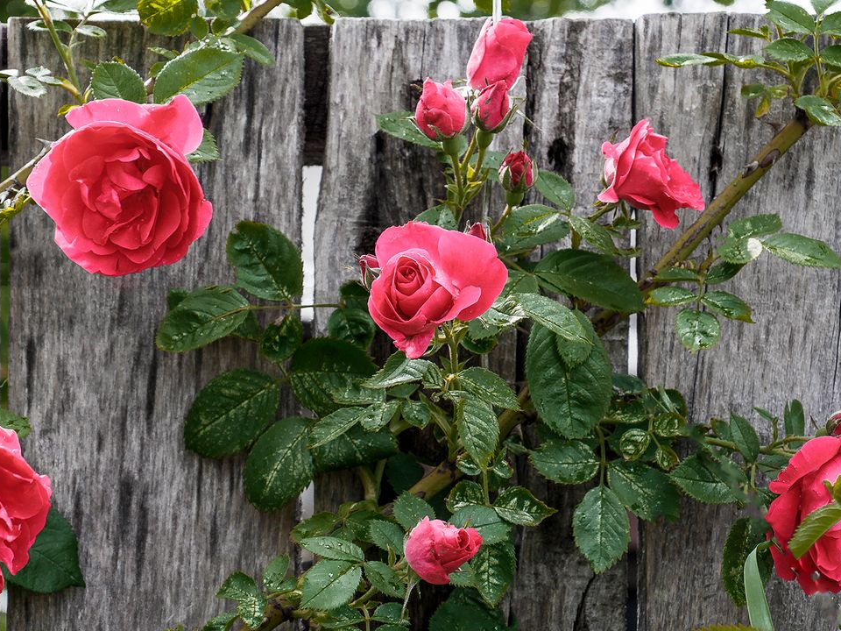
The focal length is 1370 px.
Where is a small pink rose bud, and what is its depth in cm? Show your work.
Location: (440, 549)
Edge pixels: (405, 559), (483, 538)
Span in pixels = √((483 - 405)² + (559 - 538)²) = 81 px
Real span ≈ 3.6 cm
Distance = focal length × real span / span in pixels = 1370 × 3.6 / 81 = 60.9 cm
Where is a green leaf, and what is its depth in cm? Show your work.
Location: (567, 386)
Edge pixels: (533, 328), (592, 427)
Span in pixels = √((592 - 533)² + (427 - 328)²) = 115 px
Real span ≈ 5.6 cm
Distance = focal length × real span / span in pixels = 1370 × 5.6 / 115 = 66.7 cm
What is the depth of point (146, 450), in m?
0.71
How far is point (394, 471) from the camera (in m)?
0.70
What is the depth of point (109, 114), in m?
0.62
